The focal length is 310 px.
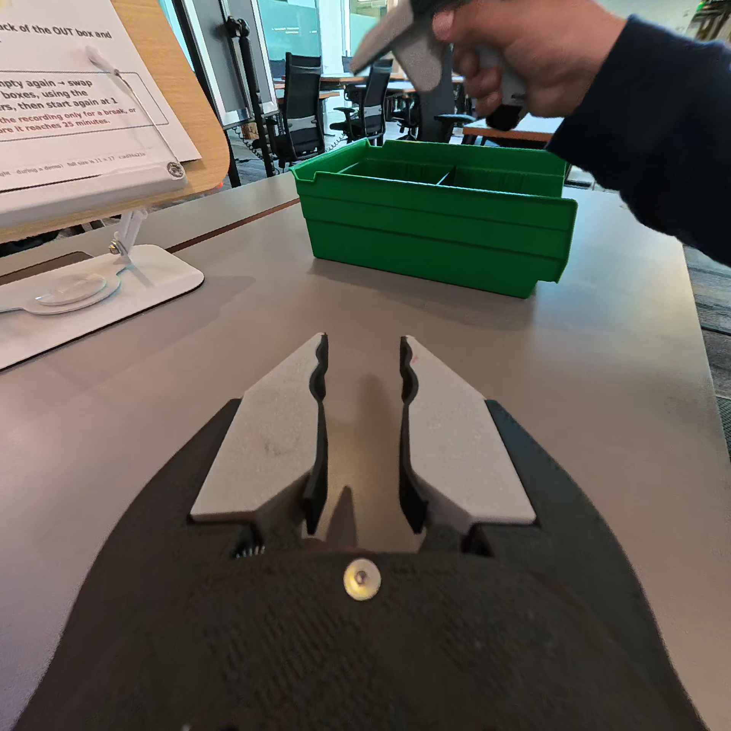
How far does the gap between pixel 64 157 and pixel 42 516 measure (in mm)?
241

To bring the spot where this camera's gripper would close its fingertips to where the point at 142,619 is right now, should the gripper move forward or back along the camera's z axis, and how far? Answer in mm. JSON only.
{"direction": "back", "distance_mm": 104}

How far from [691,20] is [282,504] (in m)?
8.044

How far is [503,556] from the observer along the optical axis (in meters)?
0.056

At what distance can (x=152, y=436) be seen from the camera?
0.210 m

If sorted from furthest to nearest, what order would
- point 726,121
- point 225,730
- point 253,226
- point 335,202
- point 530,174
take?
point 253,226 → point 530,174 → point 335,202 → point 726,121 → point 225,730

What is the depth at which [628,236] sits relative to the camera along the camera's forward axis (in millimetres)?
453

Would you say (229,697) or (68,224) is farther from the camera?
(68,224)

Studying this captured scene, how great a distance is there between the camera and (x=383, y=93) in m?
3.305

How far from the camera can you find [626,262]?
1.290 feet

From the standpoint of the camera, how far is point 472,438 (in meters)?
0.080

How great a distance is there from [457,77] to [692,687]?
4537mm

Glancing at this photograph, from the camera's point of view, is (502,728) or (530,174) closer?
(502,728)

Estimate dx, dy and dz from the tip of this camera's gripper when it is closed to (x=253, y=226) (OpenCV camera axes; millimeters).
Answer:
(-176, -205, 331)

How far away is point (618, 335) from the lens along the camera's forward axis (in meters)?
0.289

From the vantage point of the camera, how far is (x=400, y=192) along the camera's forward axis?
297 mm

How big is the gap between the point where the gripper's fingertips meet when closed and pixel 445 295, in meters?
0.215

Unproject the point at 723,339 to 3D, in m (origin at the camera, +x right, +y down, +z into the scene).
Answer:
(1.717, -0.125, 1.471)

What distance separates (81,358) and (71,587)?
193mm

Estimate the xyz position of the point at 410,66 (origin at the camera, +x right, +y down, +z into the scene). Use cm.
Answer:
(3.7, -25.0, 25.6)

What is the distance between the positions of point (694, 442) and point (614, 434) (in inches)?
1.96

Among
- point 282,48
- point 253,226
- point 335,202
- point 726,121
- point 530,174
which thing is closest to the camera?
point 726,121

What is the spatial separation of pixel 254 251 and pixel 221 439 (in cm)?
39.9

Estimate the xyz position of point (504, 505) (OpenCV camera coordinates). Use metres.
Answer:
(0.029, 0.030, 0.065)

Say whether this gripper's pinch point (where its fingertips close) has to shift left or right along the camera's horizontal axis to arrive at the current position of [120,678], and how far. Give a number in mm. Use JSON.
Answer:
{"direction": "left", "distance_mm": 32}

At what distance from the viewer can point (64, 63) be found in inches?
8.79

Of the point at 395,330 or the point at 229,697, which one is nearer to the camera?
the point at 229,697
